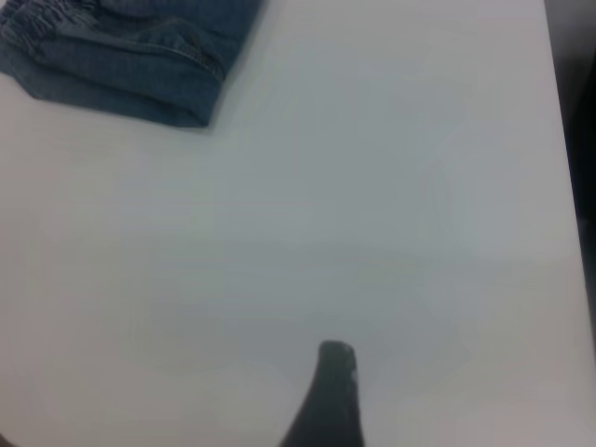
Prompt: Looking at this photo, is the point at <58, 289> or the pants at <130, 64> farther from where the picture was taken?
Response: That's the pants at <130, 64>.

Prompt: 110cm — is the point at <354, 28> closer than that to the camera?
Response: yep

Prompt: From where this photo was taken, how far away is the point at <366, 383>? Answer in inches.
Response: Approximately 16.3in.

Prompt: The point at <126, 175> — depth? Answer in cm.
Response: Estimated at 50.6cm.

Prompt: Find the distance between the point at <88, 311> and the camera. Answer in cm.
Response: I'd estimate 44.1cm.

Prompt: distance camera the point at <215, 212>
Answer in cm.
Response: The camera is 48.7cm from the point at <215, 212>.

